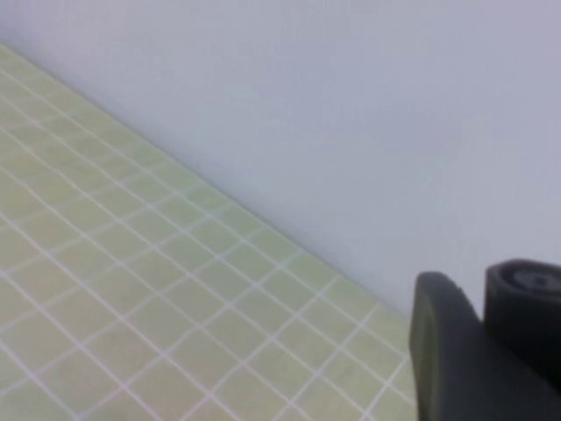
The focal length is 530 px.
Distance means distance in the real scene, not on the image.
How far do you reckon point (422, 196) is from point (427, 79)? around 3.9 in
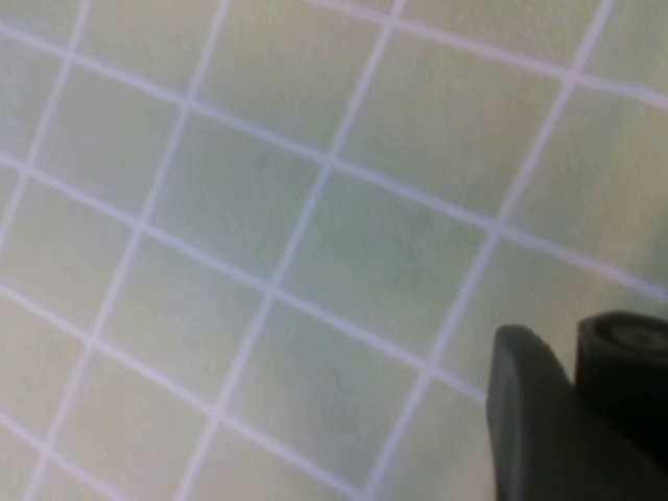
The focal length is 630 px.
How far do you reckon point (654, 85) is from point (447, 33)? around 2.0 in
